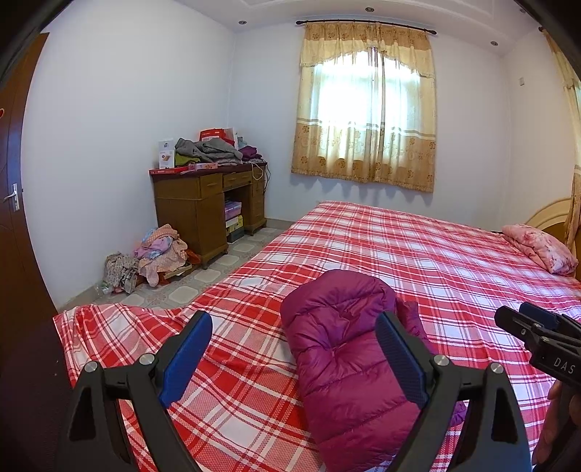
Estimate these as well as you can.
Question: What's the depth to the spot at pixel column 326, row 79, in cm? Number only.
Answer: 181.1

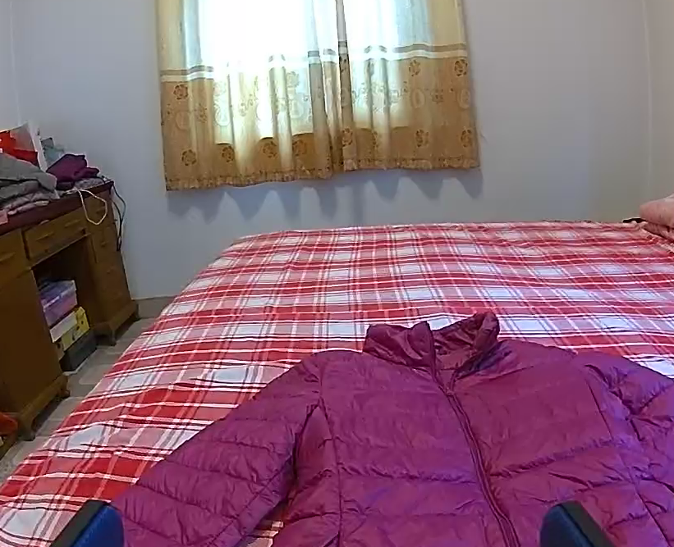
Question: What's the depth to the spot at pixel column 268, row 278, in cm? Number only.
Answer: 118.1

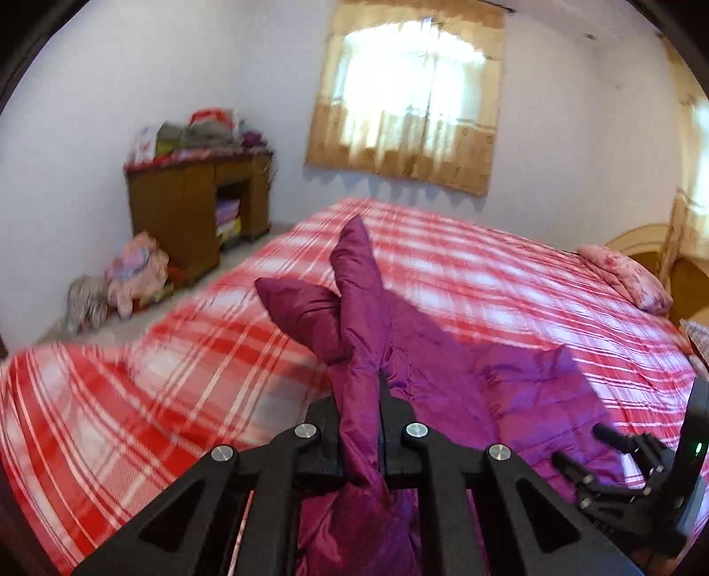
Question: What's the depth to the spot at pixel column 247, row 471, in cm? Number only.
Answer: 6.1

